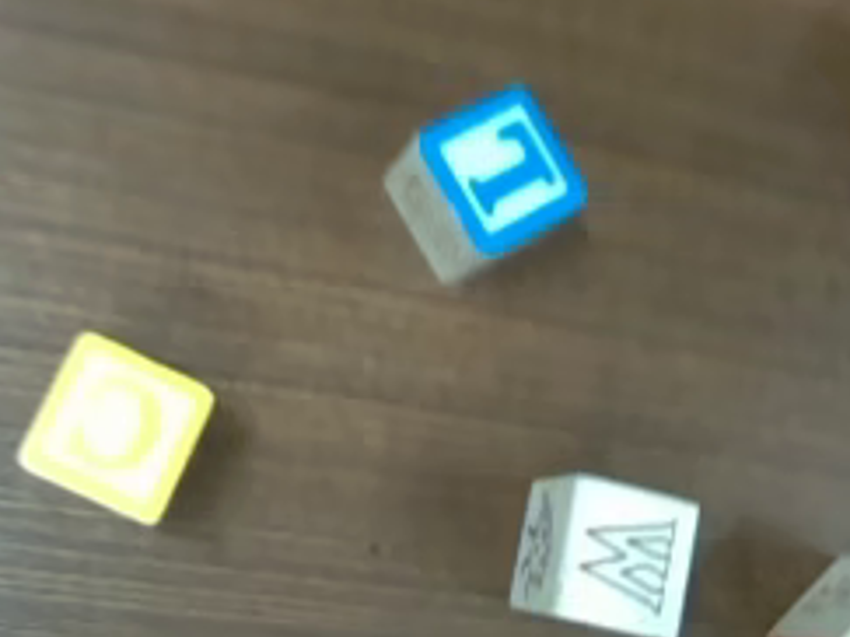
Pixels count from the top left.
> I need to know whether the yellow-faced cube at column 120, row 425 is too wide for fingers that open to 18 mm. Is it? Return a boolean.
true
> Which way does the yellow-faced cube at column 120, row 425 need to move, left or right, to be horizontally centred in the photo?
right
